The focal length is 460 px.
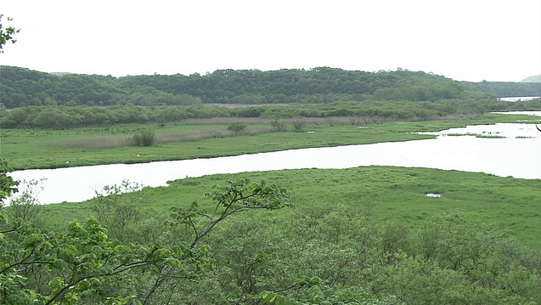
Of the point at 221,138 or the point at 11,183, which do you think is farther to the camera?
the point at 221,138

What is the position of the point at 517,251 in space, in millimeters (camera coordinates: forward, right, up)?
(15552, 8327, -3320)

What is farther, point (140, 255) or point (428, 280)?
point (428, 280)

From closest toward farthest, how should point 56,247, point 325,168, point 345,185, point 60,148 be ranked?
1. point 56,247
2. point 345,185
3. point 325,168
4. point 60,148

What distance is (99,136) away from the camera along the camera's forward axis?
69463mm

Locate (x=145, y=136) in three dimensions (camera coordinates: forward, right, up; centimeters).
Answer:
(6008, -1624, 210)

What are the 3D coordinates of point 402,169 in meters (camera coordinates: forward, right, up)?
(41.68, 11.96, -1.53)

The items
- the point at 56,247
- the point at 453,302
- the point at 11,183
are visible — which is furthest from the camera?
the point at 453,302

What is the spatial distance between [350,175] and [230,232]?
88.1 ft

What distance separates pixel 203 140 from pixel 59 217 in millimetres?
41522

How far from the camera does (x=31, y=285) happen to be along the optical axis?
10830 mm

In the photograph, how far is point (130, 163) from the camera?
4745 cm

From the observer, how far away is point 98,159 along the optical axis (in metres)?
48.0

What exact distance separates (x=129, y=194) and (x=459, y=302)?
14.7m

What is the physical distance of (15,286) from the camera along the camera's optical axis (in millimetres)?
4403

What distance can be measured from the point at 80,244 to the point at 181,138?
6144 centimetres

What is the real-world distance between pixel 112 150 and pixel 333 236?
45.0 m

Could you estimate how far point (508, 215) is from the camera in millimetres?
26437

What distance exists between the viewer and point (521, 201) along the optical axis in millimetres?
29404

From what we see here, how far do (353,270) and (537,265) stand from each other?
8.17m

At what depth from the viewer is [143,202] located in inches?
1080

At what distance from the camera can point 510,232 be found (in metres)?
23.0

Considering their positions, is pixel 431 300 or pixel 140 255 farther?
pixel 431 300
